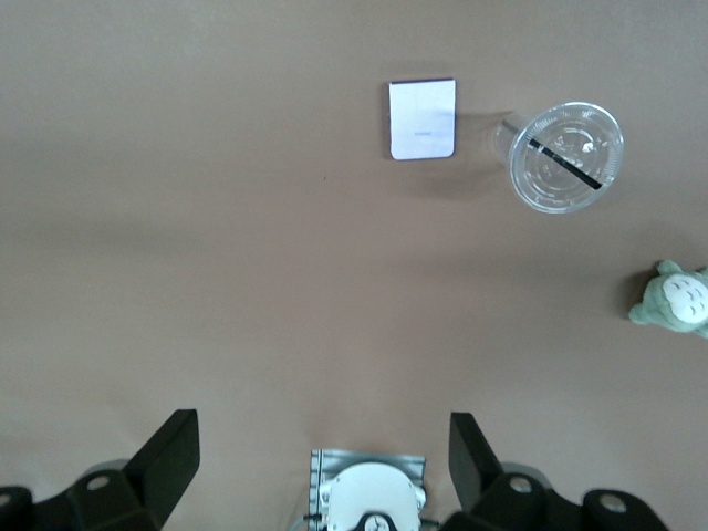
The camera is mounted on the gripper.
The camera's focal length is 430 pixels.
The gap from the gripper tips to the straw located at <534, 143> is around 32.0 centimetres.
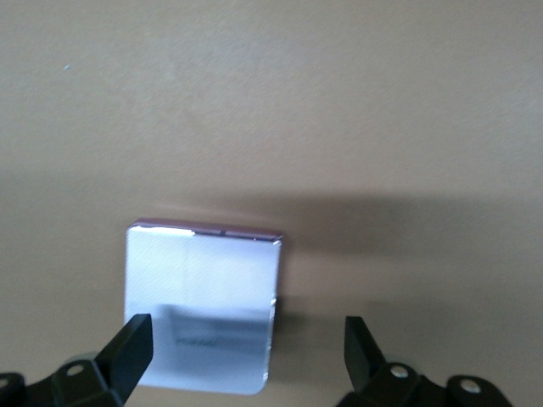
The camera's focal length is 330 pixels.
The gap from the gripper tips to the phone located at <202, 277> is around 3.4 centimetres.
